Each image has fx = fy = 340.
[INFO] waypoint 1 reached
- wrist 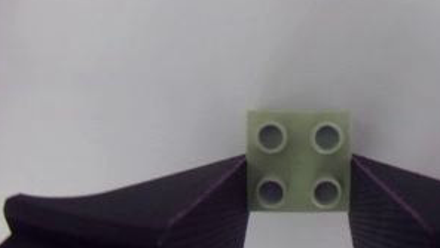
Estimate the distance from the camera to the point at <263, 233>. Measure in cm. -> 12.0 cm
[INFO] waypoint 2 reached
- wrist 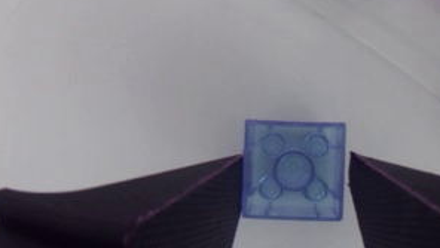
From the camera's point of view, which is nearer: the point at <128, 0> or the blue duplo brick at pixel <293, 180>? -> the blue duplo brick at pixel <293, 180>
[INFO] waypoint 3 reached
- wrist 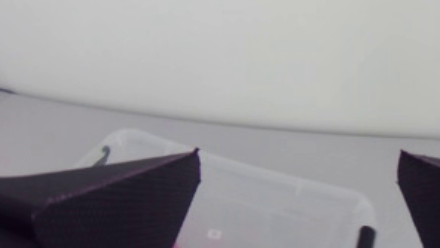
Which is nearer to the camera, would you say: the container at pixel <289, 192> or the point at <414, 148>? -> the container at pixel <289, 192>
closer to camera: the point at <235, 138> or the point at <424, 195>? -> the point at <424, 195>
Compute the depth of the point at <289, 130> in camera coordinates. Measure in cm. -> 66.6 cm
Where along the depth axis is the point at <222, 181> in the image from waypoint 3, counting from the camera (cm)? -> 33.7 cm
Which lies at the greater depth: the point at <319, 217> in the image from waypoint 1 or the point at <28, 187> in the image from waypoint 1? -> the point at <28, 187> in the image from waypoint 1
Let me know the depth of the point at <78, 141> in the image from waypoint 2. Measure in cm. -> 14.5 cm
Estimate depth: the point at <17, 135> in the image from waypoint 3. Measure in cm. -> 67.3 cm
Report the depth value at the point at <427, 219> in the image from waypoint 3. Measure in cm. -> 7.7 cm
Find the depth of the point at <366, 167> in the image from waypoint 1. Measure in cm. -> 7.9 cm
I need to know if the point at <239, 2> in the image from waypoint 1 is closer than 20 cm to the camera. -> yes
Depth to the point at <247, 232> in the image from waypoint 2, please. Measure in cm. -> 12.6 cm
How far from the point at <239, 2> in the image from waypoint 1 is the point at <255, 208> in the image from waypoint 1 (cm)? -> 7.3 cm
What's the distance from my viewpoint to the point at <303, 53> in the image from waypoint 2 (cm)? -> 12.4 cm
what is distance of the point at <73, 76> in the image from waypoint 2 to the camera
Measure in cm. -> 14.7 cm
